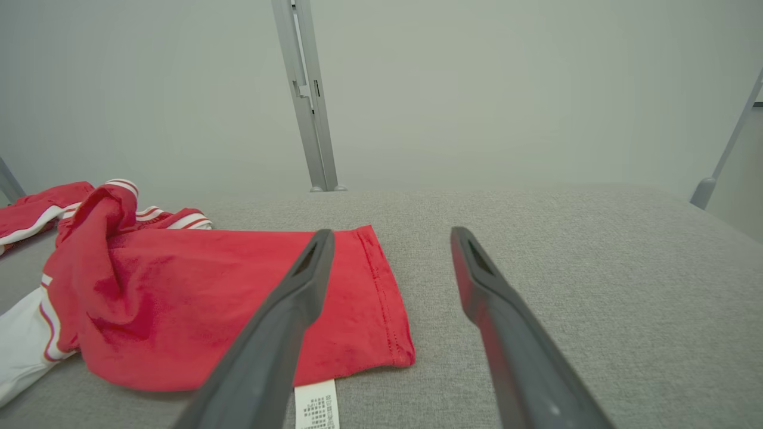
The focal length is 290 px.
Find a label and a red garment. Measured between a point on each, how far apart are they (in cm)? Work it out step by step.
Label: at (316, 409), depth: about 18.2 cm
Red garment: at (157, 289), depth: about 23.5 cm
Difference in the image plane: about 15.4 cm
Depth difference = 23.5 - 18.2 = 5.3 cm
Straight-line distance = sqrt(difference in the image plane^2 + depth difference^2) = sqrt(15.4^2 + 5.3^2) = 16.3 cm
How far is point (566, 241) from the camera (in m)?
0.307
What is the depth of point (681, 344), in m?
0.199
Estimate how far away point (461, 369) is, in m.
0.197
